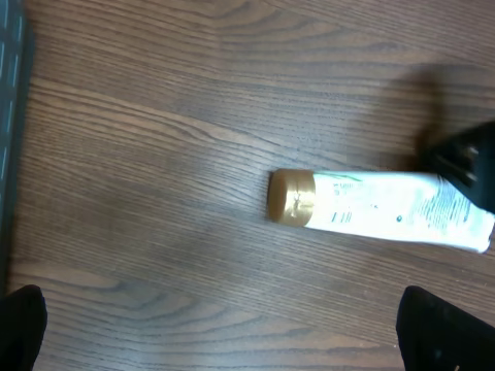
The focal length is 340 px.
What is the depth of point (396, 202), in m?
0.28
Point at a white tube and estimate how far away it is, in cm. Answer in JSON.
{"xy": [398, 206], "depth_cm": 27.8}
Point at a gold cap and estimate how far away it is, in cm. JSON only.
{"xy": [291, 195], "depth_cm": 27.8}
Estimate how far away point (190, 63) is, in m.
0.31
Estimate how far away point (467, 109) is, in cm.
32.1
